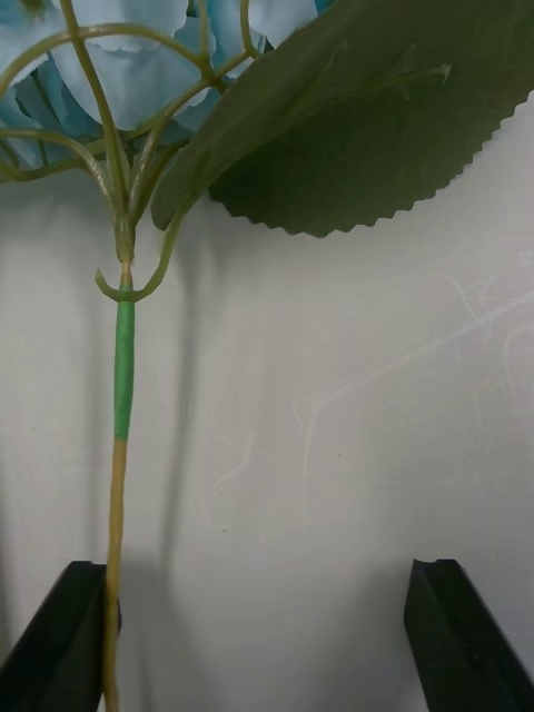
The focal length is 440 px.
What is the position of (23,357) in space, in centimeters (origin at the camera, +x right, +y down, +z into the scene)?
(-6.7, 0.0, 12.0)

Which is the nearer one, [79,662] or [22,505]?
[79,662]

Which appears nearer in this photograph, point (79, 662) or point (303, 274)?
point (79, 662)

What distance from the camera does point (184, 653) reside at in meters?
0.103

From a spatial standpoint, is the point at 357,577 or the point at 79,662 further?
the point at 357,577

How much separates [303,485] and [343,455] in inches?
0.50

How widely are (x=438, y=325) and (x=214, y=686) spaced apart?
4.15 inches

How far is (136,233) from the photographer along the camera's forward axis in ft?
0.415

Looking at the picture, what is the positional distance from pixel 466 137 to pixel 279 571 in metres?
0.129

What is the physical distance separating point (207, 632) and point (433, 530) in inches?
2.36

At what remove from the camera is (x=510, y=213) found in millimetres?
123

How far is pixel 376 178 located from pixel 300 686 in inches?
5.18

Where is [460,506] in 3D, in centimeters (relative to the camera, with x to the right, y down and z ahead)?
(4.8, 3.7, 10.7)

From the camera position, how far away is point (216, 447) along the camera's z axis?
0.113m

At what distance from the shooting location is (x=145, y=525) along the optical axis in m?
0.109

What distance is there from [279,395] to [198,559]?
0.149 ft

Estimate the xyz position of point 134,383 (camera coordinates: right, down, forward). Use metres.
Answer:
(-0.035, 0.007, 0.117)

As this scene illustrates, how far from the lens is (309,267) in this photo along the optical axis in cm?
12.2

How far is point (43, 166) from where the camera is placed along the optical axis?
0.414ft

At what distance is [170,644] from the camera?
0.104 m

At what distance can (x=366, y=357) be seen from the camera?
0.116 meters
